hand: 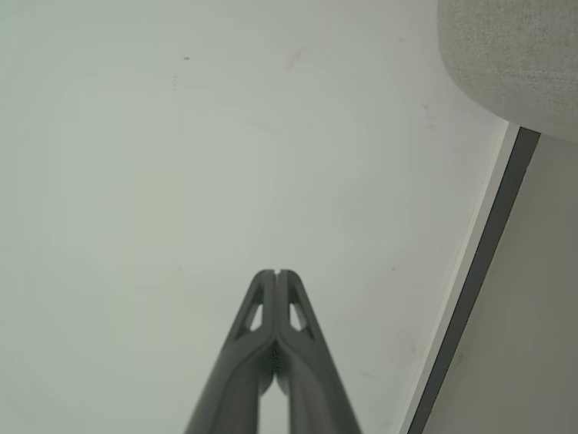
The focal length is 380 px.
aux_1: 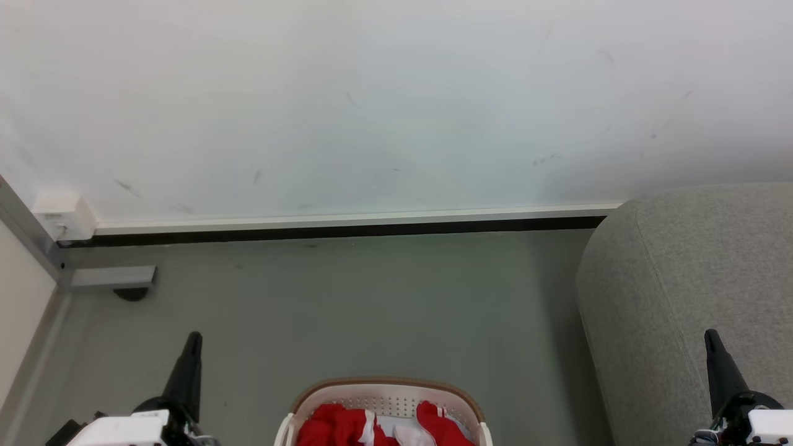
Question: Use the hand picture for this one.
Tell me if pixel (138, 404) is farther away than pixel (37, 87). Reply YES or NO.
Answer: YES

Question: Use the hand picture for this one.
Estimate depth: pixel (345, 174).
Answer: About 66 centimetres

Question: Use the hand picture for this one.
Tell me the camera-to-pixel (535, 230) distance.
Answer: About 66 centimetres

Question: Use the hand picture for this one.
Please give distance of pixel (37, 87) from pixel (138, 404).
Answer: About 67 centimetres

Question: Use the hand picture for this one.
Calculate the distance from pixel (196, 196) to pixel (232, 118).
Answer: About 14 centimetres

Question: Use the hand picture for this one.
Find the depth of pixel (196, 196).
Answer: About 65 centimetres

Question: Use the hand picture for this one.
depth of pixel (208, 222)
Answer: About 67 centimetres

